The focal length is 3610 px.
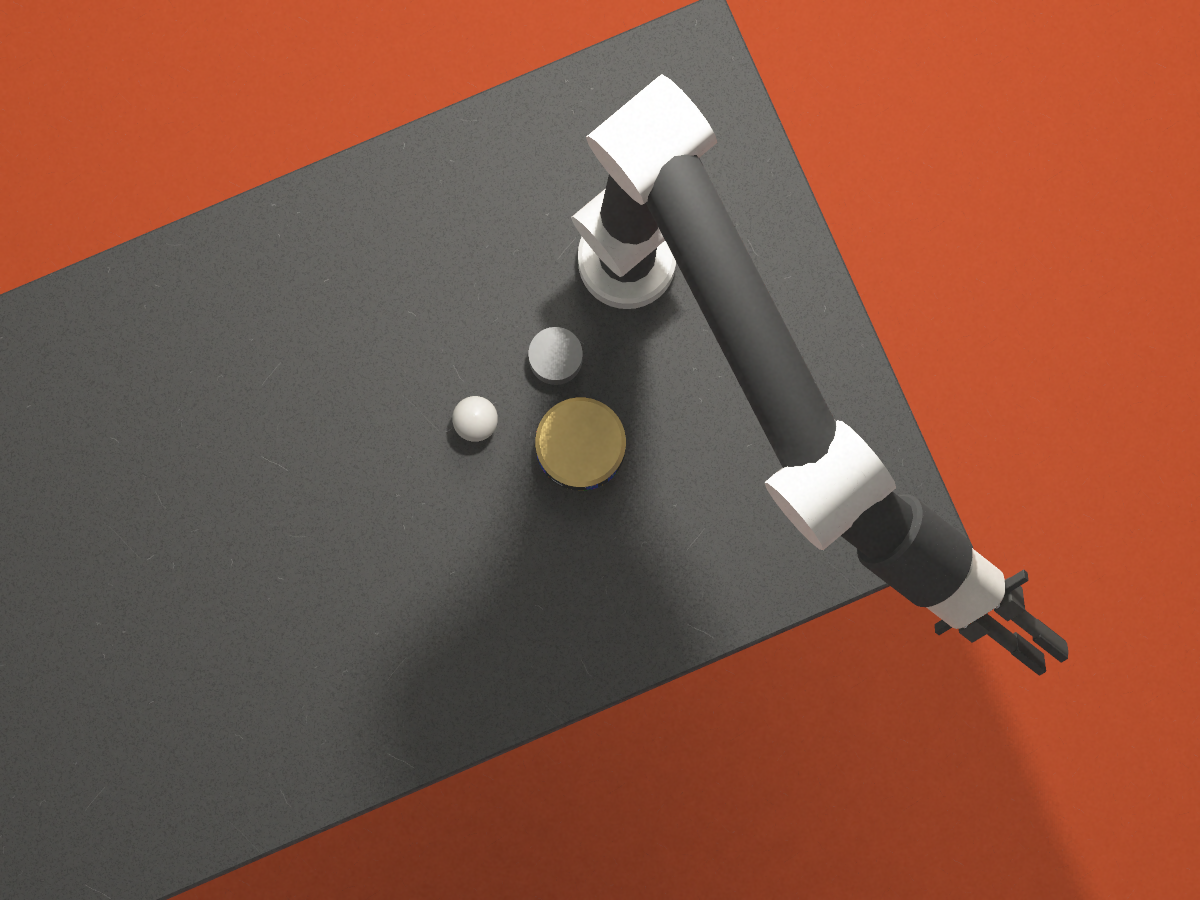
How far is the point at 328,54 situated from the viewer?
14.176 feet

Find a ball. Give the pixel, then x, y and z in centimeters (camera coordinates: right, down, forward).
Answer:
[475,418], at (-11.6, -2.9, 338.0)

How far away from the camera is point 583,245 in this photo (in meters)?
3.41

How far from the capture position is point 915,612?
4.22m

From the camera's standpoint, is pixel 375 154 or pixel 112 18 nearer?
pixel 375 154

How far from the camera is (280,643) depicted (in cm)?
339.2

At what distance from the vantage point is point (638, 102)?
2.86 m

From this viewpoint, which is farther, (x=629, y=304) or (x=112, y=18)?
(x=112, y=18)

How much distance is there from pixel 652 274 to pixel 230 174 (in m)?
1.03

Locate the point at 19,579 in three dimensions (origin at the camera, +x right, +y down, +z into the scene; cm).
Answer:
(-54.6, 12.2, 340.0)

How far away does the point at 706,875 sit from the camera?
13.707 feet

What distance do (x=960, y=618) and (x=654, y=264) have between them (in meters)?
0.60

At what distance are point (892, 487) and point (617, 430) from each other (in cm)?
56.0

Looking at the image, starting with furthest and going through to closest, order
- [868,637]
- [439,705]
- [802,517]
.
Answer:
[868,637]
[439,705]
[802,517]

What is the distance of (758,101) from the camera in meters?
3.47

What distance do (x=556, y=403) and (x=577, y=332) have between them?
0.234 ft

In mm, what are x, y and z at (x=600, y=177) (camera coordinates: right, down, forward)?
(0, -261, 3458)

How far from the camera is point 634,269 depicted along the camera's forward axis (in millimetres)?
3349
